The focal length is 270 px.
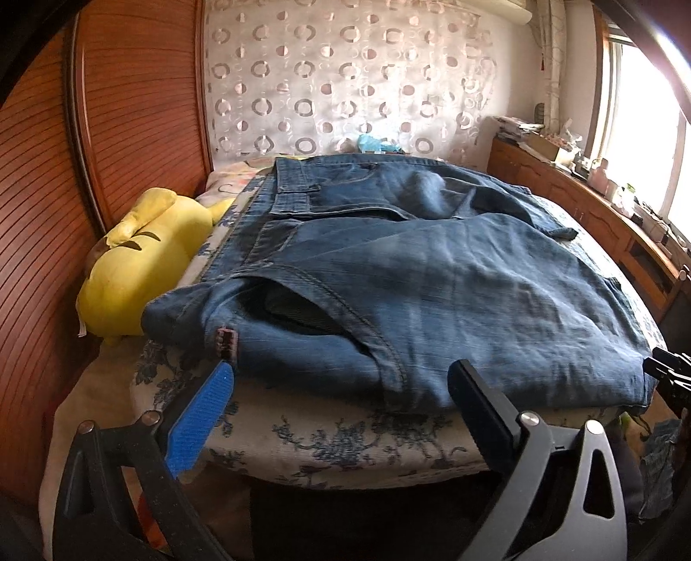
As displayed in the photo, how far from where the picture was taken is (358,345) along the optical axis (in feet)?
0.459

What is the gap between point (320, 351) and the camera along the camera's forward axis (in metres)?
0.135

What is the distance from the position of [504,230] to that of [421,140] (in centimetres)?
194.0

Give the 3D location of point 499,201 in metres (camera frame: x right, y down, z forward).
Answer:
(0.209, -0.115, 0.287)

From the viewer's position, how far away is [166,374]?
0.138m

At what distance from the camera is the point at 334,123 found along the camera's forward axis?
1.685 metres

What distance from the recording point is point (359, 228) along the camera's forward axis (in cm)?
20.5

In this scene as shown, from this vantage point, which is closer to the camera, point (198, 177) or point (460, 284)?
point (460, 284)

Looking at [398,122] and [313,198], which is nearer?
[313,198]

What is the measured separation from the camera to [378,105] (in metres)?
1.601

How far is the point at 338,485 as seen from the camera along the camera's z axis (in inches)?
4.94

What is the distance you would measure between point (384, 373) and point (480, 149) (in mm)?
2322

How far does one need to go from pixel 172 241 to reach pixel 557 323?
21.64 inches

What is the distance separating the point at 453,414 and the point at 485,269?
107 millimetres

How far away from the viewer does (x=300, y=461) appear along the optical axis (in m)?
0.114

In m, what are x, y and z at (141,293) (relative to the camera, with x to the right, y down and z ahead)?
(-0.298, 0.006, 0.326)

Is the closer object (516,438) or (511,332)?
(516,438)
